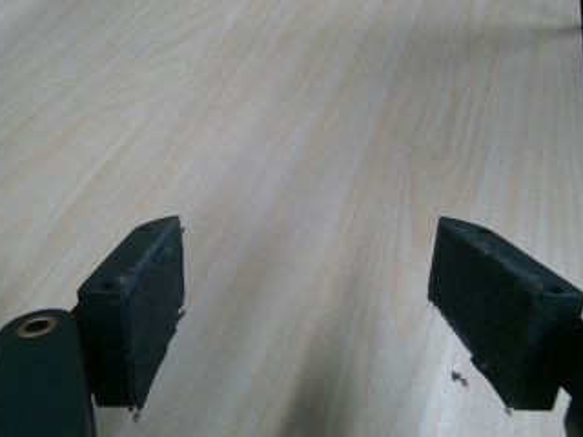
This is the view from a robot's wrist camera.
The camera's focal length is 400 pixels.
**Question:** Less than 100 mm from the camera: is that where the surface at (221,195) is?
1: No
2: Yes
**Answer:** 1: No

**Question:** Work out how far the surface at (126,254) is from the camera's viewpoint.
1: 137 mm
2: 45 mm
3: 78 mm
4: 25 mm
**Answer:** 3: 78 mm

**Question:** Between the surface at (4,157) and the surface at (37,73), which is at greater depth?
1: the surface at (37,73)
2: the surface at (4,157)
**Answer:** 1: the surface at (37,73)

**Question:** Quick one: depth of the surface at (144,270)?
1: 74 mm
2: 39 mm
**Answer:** 1: 74 mm

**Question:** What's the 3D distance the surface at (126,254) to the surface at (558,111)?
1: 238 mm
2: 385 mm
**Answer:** 1: 238 mm

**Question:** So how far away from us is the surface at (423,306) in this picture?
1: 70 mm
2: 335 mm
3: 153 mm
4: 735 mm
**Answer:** 3: 153 mm

